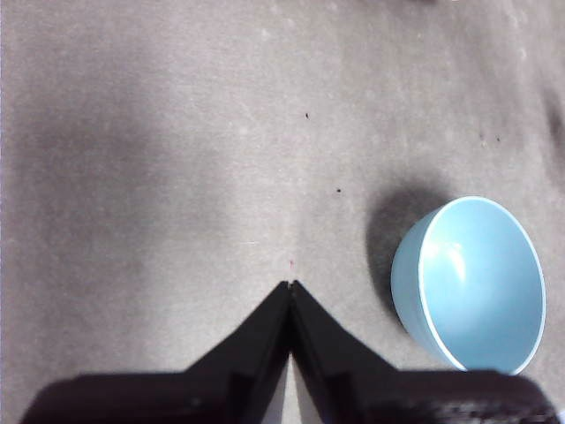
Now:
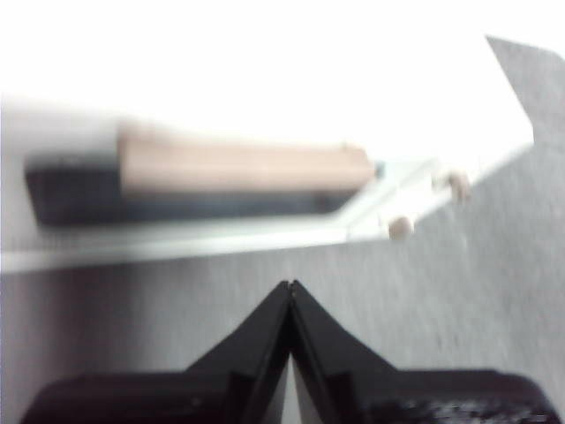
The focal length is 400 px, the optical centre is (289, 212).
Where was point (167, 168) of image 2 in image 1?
out of view
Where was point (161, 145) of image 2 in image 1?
out of view
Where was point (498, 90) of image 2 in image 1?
out of view
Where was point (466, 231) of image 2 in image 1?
[528, 41]
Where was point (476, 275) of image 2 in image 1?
[530, 87]
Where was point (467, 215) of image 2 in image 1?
[532, 26]
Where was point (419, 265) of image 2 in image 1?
[475, 55]
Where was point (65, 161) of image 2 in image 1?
out of view
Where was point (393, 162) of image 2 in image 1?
out of view
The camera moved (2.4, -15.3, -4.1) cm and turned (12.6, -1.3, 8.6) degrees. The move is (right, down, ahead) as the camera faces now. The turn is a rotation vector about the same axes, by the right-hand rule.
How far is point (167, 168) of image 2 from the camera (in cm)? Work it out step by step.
In image 1: out of view, so can't triangulate
Depth by eye ≈ 18.3 cm
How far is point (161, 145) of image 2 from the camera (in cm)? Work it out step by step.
In image 1: out of view, so can't triangulate
Depth by eye ≈ 18.7 cm
